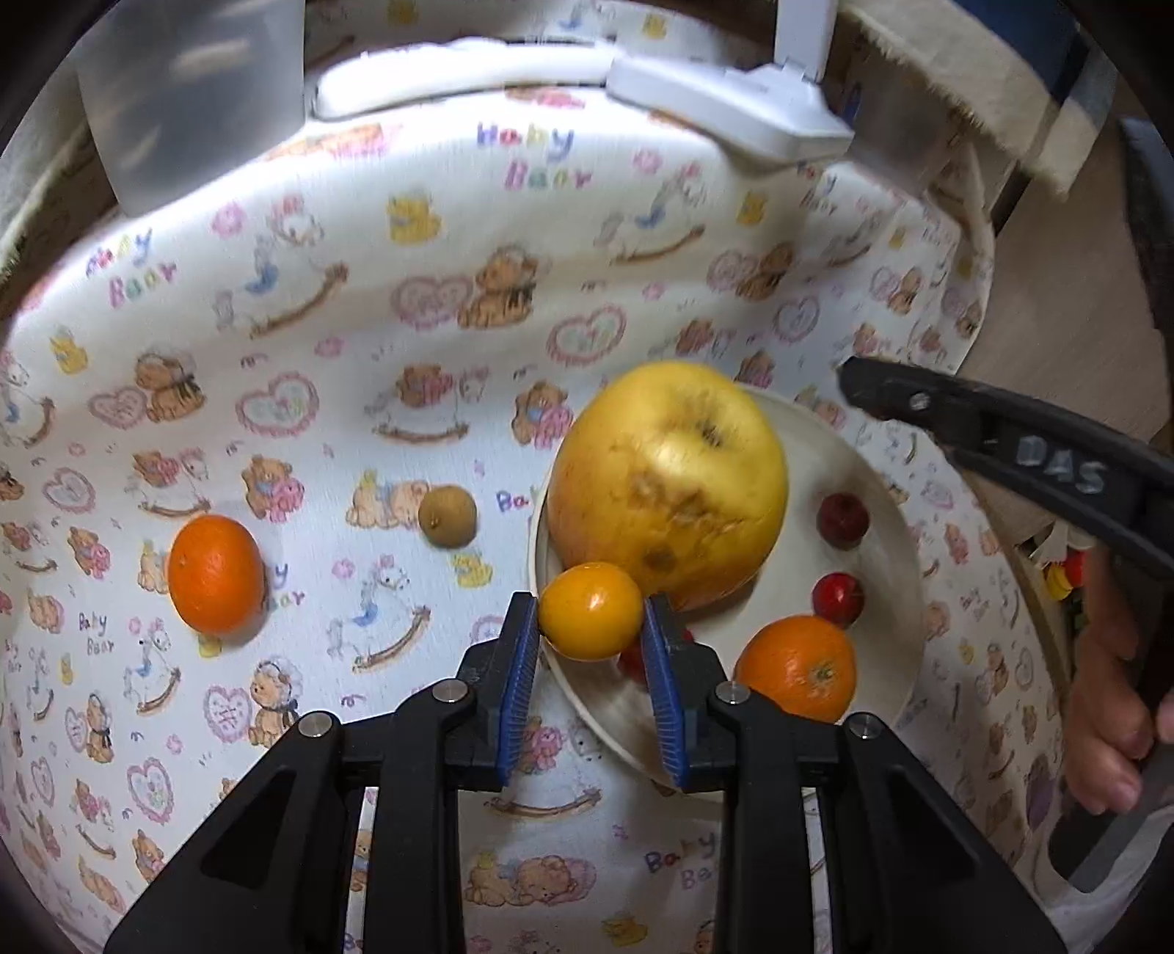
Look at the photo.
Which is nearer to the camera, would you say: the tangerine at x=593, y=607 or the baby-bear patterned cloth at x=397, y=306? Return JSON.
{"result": "tangerine"}

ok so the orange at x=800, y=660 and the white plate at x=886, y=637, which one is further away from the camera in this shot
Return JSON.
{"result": "white plate"}

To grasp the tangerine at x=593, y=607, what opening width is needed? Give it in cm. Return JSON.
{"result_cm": 2.6}

